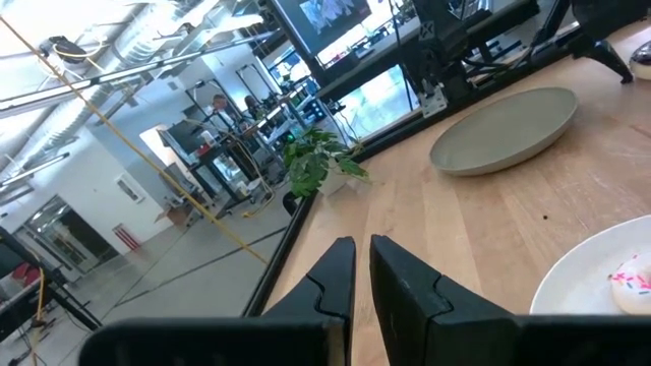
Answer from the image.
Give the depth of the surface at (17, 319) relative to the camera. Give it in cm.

approximately 181.1 cm

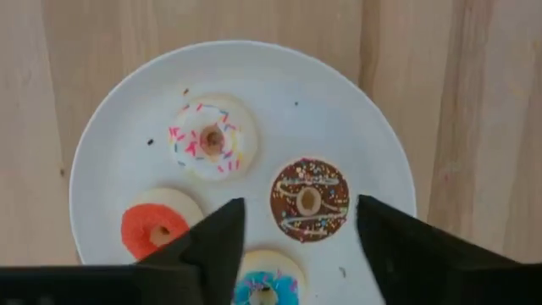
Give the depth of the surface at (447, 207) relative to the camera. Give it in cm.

approximately 16.5 cm

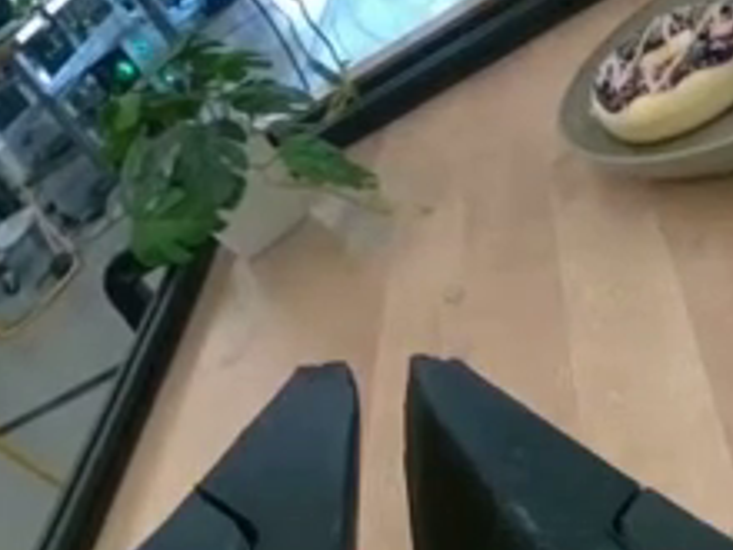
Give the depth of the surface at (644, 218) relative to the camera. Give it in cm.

approximately 44.2 cm

